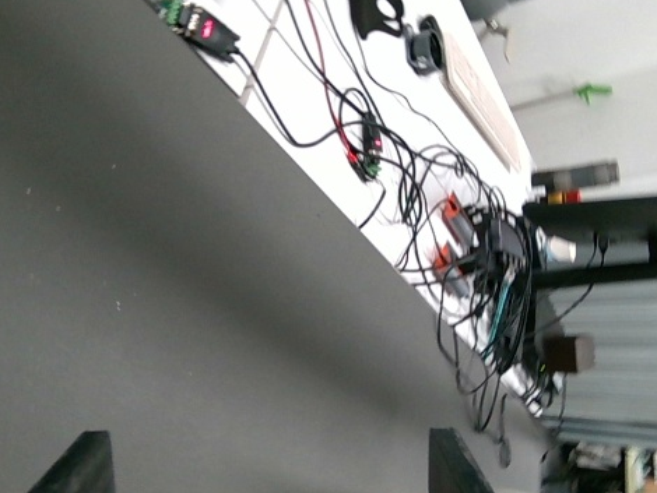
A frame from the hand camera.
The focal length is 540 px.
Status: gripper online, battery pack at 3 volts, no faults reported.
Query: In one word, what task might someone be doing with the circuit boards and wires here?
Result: Electronics
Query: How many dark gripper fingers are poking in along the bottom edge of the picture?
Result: Two
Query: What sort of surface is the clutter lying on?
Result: It's lying on a white tabletop.
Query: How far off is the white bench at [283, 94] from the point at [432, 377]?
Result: 49.5cm.
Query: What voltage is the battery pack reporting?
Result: 3 volts
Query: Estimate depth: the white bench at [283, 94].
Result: 62.7cm.
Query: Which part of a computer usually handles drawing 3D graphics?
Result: The graphics card (GPU)
